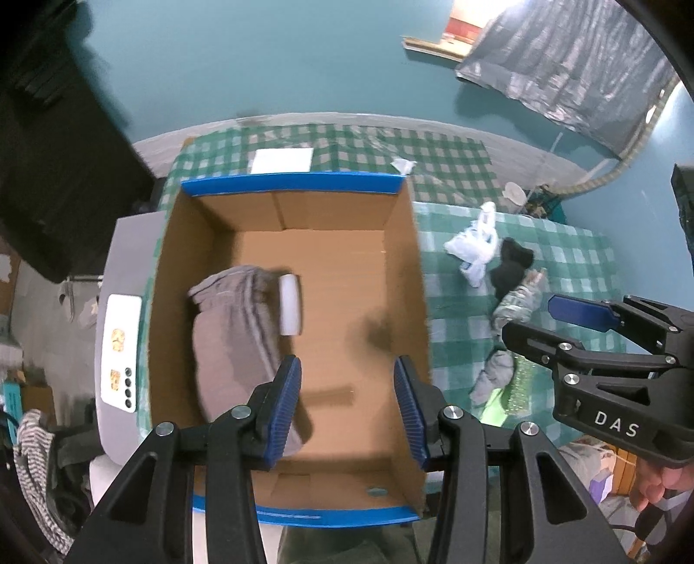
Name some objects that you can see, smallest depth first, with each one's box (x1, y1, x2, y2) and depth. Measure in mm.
1. gray folded cloth: [189, 266, 302, 456], 233 mm
2. gray cloth: [470, 350, 515, 406], 267 mm
3. white cylinder: [279, 274, 301, 336], 283 mm
4. black cloth: [490, 238, 534, 302], 309 mm
5. cardboard box: [148, 173, 429, 526], 325 mm
6. white paper: [251, 148, 313, 174], 748 mm
7. white paper: [391, 157, 417, 175], 753 mm
8. white cylinder: [502, 182, 527, 213], 914 mm

